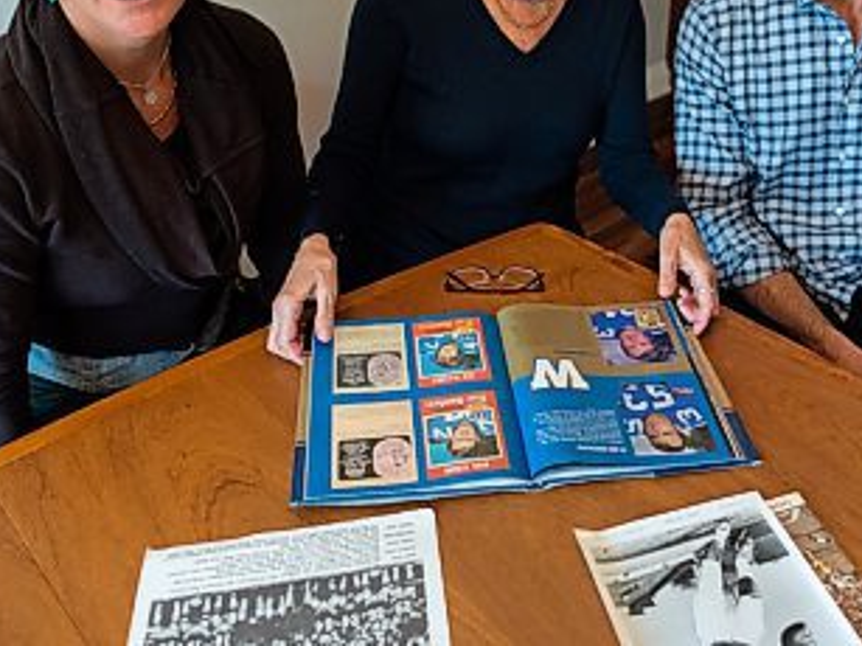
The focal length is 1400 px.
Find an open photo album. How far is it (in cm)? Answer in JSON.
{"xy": [506, 403], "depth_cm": 136.7}
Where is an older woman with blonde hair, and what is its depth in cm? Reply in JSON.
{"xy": [489, 66], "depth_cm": 182.8}
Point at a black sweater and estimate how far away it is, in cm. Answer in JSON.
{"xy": [108, 231], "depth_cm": 153.6}
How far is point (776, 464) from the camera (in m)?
1.329
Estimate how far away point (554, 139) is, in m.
1.879
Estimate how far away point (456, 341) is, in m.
1.446
